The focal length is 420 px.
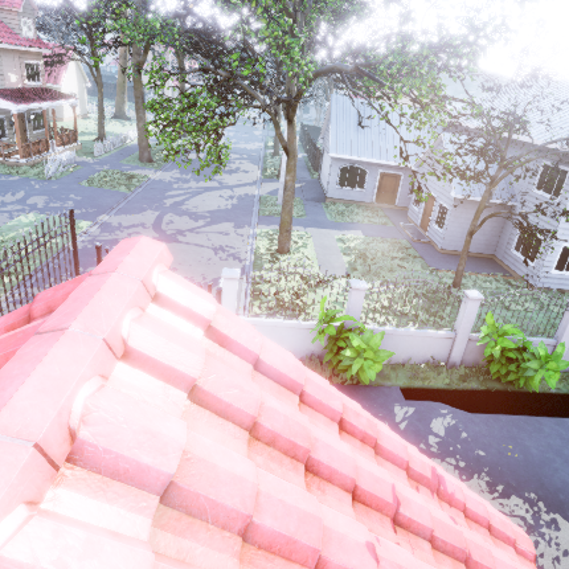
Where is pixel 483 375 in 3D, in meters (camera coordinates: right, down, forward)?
(5.94, 2.69, 12.03)

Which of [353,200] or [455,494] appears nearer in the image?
[455,494]

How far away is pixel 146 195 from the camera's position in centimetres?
2509

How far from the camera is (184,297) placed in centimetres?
260

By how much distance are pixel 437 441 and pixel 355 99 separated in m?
24.6

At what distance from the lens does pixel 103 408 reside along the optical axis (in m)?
1.63

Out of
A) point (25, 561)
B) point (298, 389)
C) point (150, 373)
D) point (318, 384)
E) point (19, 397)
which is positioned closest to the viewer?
point (25, 561)

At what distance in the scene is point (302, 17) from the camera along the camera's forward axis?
15.3 m

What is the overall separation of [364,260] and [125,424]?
1827 centimetres

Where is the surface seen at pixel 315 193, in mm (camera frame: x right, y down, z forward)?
(2235, -6230, 28952)

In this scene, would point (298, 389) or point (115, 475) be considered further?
point (298, 389)

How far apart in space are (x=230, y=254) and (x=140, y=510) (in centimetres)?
1723

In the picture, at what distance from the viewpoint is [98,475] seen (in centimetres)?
151

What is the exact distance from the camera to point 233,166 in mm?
35912

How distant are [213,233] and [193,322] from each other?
1849 cm

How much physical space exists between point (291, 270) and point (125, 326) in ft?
50.2

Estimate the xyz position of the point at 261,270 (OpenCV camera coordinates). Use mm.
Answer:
(-865, -570, 17368)

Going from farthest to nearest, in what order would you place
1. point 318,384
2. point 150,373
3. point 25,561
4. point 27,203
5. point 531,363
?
point 27,203 > point 531,363 > point 318,384 > point 150,373 > point 25,561

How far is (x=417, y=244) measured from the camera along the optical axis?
22021 mm

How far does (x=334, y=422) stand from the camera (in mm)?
2899

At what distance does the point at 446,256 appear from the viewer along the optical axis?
20.8 m

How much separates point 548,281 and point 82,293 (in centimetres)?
2006

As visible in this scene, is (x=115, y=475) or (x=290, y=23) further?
(x=290, y=23)
